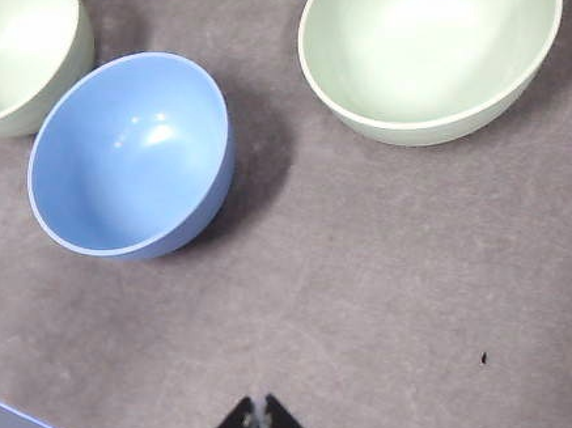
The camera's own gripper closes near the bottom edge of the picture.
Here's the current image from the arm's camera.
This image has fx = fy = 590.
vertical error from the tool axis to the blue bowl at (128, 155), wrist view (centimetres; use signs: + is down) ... -1.5
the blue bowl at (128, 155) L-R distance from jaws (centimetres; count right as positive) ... -9.1
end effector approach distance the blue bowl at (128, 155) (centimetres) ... 31.1
